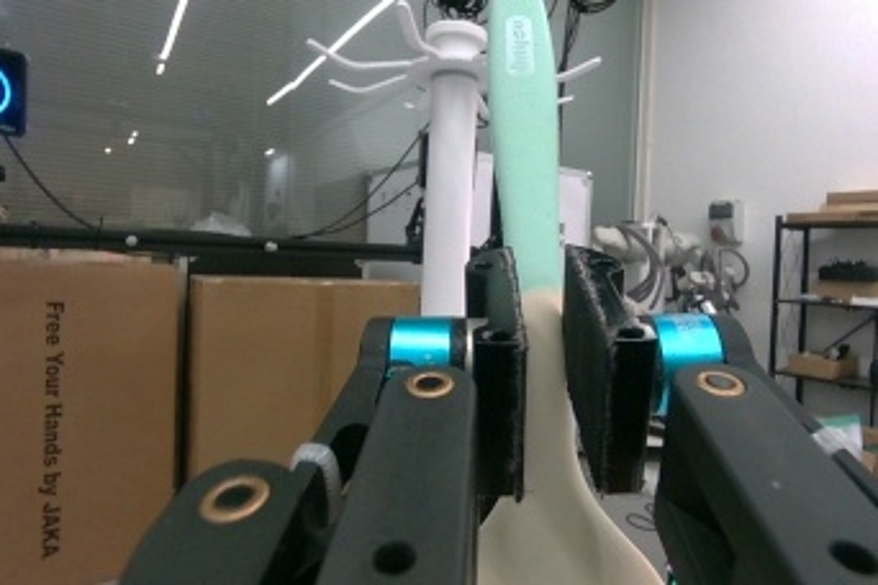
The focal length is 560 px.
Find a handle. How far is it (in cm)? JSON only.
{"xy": [527, 124], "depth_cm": 13.7}
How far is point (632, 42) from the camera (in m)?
3.82
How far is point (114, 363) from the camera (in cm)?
164.3
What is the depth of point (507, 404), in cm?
7.9
